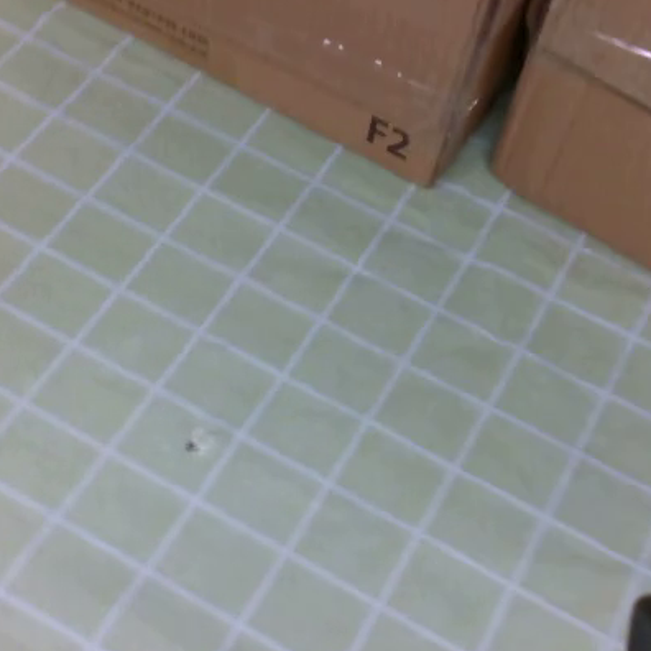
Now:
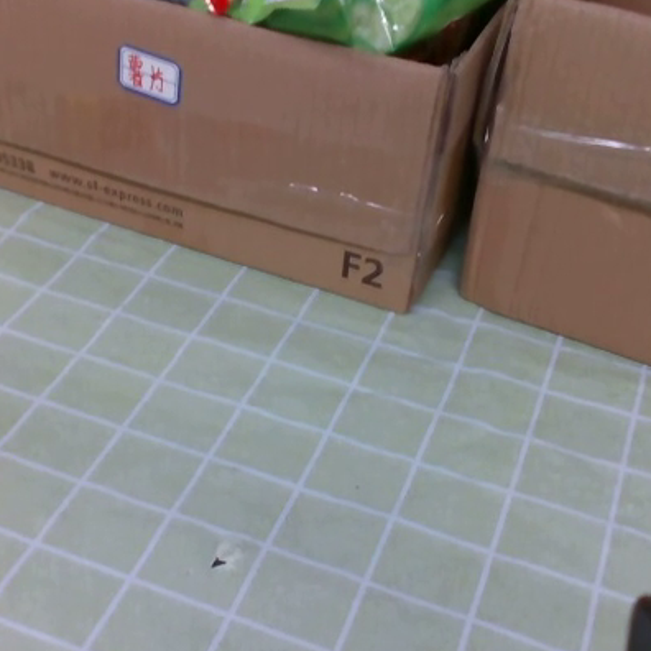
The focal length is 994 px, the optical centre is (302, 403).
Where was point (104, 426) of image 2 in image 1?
[101, 284]
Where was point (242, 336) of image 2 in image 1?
[254, 194]
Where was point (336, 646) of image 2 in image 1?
[289, 544]
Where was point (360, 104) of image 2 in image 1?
out of view
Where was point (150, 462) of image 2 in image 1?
[142, 329]
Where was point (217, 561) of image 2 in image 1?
[192, 444]
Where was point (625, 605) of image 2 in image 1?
[570, 539]
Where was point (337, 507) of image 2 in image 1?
[316, 401]
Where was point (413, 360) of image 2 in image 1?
[423, 246]
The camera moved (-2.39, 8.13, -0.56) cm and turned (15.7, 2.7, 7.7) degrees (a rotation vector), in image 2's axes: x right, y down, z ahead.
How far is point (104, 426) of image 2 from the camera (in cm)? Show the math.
Same point in image 1: (101, 284)
Lens distortion: small
Without the rotation = (101, 284) rotated by (-15.7, -2.7, -7.7) degrees = (54, 590)
Parallax in y = 590 - 426 = 164 px
Pixels from centre = 590 - 403 = 187 px
Depth = (focal length * move down - pixels from centre * move ahead) / parallax = (994 * 8.13 - 187 * (-0.56)) / 164 = (8081.22 - (-104.72)) / 164 = 8185.94 / 164 = 49.9 cm
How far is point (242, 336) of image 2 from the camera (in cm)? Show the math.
Same point in image 1: (254, 194)
Lens distortion: small
Without the rotation = (254, 194) rotated by (-15.7, -2.7, -7.7) degrees = (199, 480)
Parallax in y = 480 - 336 = 144 px
Pixels from centre = 480 - 403 = 77 px
Depth = (focal length * move down - pixels from centre * move ahead) / parallax = (994 * 8.13 - 77 * (-0.56)) / 144 = (8081.22 - (-43.12)) / 144 = 8124.34 / 144 = 56.4 cm
